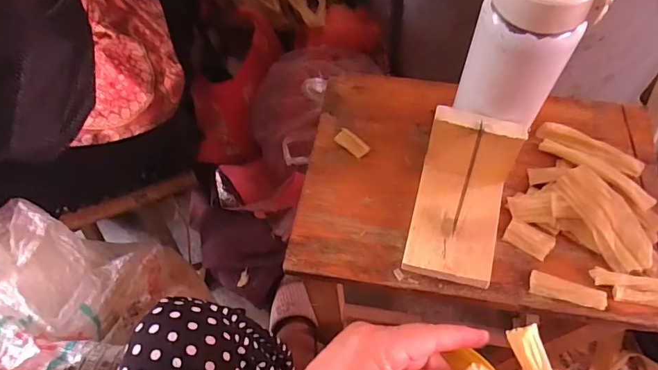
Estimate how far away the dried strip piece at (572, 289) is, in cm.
38.7
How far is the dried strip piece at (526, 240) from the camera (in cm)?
40.7
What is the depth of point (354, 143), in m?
0.455
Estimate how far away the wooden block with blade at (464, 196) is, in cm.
38.1
